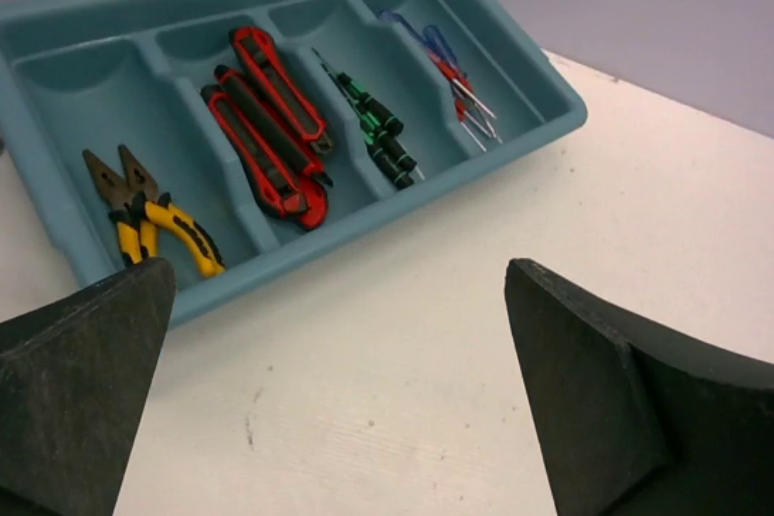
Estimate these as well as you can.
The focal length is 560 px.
gripper advance to level with the pliers at <139, 209>: 7.6 inches.
remaining stroke from the gripper tips to the tray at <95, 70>: 12.7 inches.
the tray side relative to gripper (left/right): Left.
L/R of the pliers at <139, 209> w.r.t. gripper: Left.
